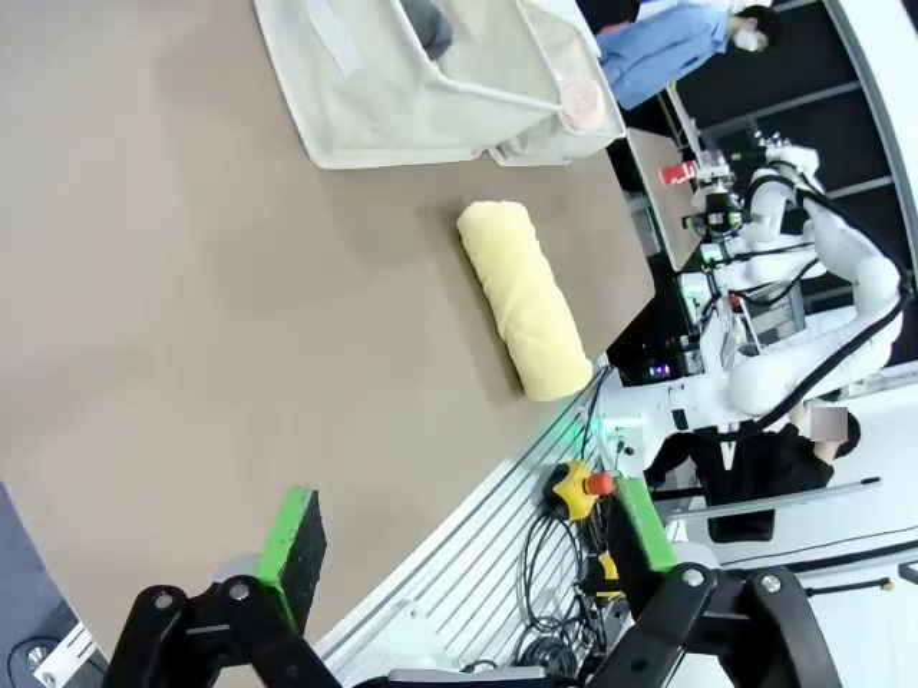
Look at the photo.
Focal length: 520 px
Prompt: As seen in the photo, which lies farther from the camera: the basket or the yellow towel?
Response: The yellow towel

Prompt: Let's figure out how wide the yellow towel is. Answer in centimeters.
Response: 7.4cm

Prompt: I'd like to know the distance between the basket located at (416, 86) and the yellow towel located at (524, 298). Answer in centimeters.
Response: 24.7cm

